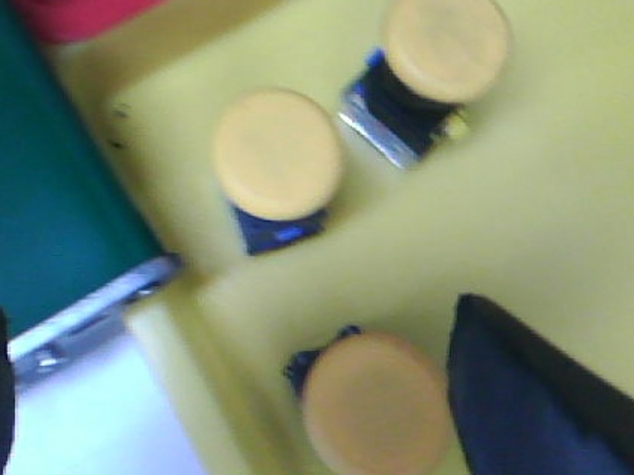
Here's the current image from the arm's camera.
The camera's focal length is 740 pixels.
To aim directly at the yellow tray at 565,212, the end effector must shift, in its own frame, down.
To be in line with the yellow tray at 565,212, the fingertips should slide 4.9 inches to the right.
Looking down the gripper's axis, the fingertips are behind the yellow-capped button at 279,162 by 3.7 inches.
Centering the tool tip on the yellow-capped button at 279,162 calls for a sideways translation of 0.4 inches to the right.
